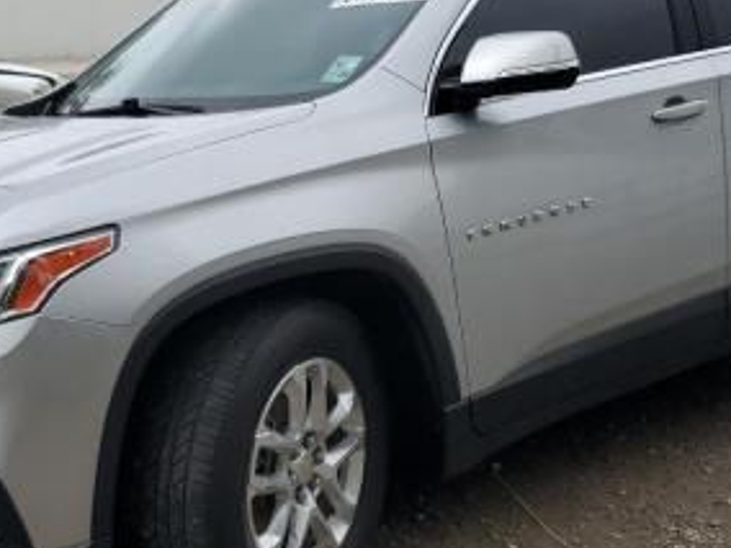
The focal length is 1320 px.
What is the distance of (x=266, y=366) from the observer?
112 inches

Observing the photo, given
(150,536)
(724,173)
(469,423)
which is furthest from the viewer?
(724,173)

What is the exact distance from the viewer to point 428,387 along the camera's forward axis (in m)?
3.25

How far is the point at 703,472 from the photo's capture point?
13.4 feet

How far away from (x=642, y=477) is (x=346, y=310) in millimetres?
1395

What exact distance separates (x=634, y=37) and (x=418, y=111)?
91 cm

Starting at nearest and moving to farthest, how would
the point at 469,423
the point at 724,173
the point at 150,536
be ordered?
the point at 150,536 → the point at 469,423 → the point at 724,173

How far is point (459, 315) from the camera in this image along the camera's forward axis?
10.6 ft

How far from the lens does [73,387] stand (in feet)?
8.59

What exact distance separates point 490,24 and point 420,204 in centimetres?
63

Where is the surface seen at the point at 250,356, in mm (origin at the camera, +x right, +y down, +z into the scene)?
(-247, 177, 2832)

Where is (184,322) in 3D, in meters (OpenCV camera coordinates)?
(-0.39, 0.10, 2.80)

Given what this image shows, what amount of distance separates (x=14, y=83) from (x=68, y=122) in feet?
17.6

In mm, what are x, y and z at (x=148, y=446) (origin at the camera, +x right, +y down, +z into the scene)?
(-463, 367, 2795)

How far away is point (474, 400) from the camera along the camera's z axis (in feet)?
10.9

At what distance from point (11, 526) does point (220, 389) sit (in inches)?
19.8

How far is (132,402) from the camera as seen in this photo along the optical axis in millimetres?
2754

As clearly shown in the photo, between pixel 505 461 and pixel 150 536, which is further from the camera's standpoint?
pixel 505 461

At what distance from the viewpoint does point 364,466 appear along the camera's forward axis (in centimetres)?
317

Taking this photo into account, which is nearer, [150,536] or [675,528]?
[150,536]

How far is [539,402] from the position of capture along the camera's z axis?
352 cm

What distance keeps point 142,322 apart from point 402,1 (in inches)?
51.4
